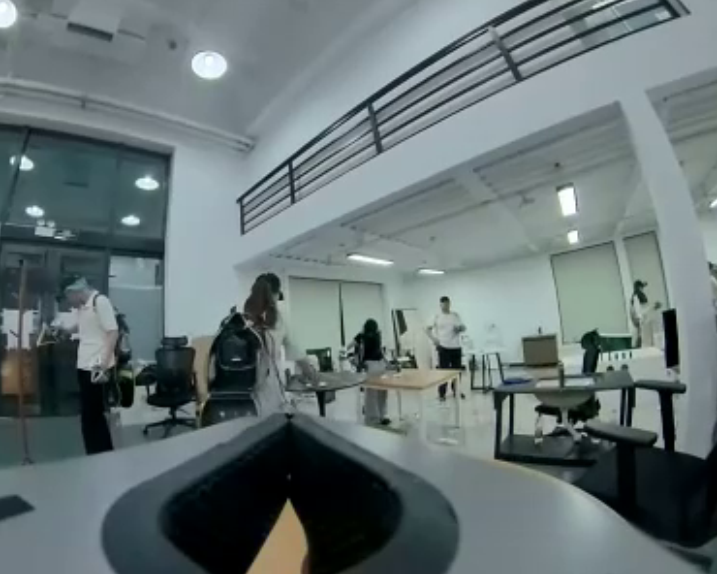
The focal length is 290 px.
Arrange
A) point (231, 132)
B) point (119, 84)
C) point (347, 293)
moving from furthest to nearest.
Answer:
1. point (347, 293)
2. point (231, 132)
3. point (119, 84)

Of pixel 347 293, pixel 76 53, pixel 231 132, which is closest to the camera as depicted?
pixel 76 53

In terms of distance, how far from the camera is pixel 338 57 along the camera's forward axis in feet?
11.584

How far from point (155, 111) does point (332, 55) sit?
2.912m

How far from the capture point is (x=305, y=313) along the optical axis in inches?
225.50

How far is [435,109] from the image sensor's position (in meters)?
2.598

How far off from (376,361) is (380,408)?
62.4 centimetres

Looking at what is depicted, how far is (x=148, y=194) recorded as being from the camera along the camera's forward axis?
384.8cm

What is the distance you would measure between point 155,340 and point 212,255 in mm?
1661

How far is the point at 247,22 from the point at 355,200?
3.112 m

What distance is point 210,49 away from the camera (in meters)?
3.181

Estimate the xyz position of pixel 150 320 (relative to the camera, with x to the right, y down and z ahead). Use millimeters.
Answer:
(-3097, 556, 3682)

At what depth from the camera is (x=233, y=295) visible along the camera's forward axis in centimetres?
460.4

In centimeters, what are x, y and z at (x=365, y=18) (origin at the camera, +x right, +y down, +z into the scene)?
(26.0, -339.5, 295.6)

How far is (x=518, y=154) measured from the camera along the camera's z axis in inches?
101.64

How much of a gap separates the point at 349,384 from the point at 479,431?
2.138 metres

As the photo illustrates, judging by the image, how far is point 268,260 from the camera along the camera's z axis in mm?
5216

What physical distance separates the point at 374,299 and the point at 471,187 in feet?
11.321

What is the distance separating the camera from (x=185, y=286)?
3.991m

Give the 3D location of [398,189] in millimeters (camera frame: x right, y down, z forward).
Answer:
(384, -894, 2652)

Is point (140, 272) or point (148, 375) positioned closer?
point (148, 375)

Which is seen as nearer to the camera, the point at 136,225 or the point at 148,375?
the point at 148,375

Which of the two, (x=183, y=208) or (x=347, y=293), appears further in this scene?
(x=347, y=293)
